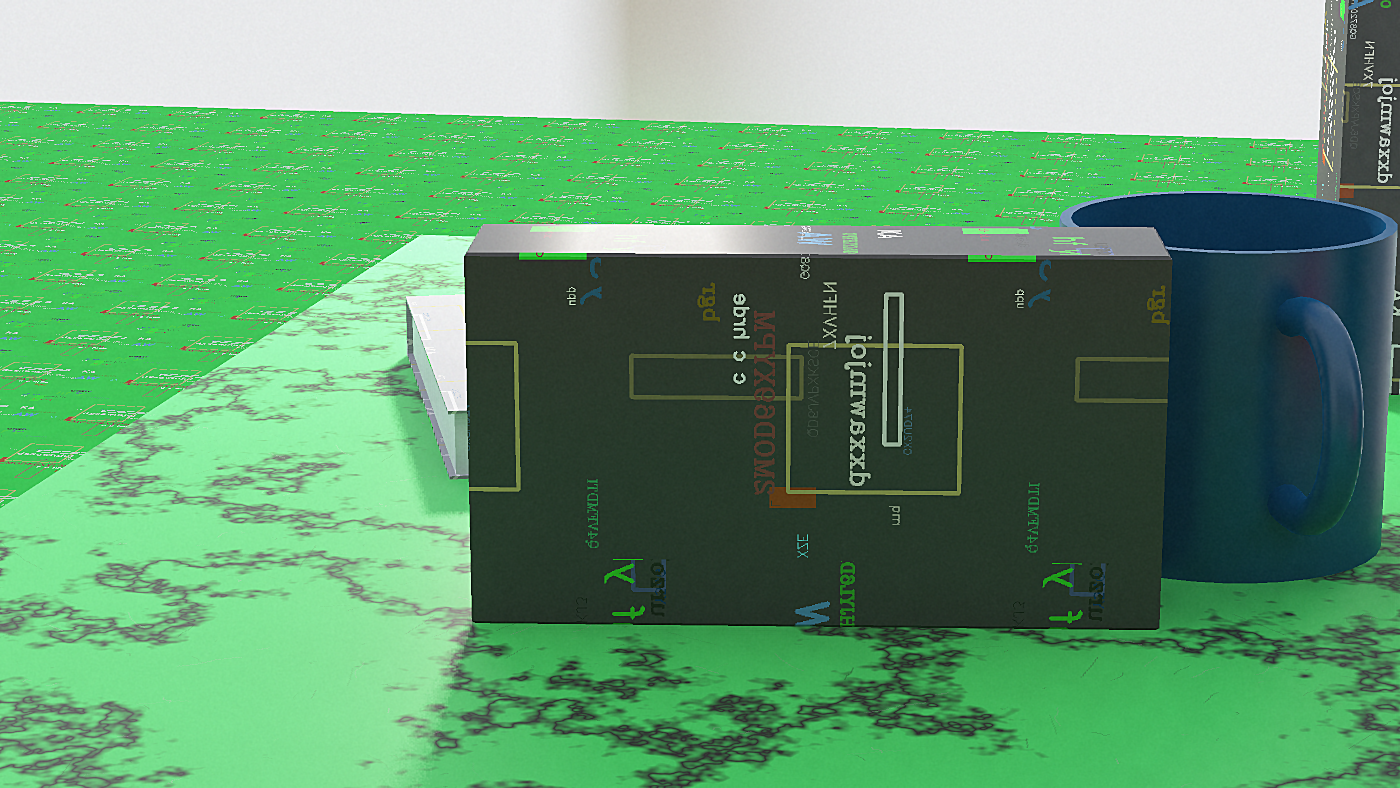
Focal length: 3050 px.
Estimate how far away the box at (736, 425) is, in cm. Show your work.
True size ≈ 17.2 cm
Edges: (467, 424), (1165, 428)
Size in pixels = √((1165 − 467)² + (428 − 424)²) = 698 px
Distance = focal length × true size ÷ size in pixels = 3050 × 17.2 ÷ 698 = 75.2 cm
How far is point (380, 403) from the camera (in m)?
0.989
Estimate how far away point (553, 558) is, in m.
0.764
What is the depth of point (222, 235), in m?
4.544
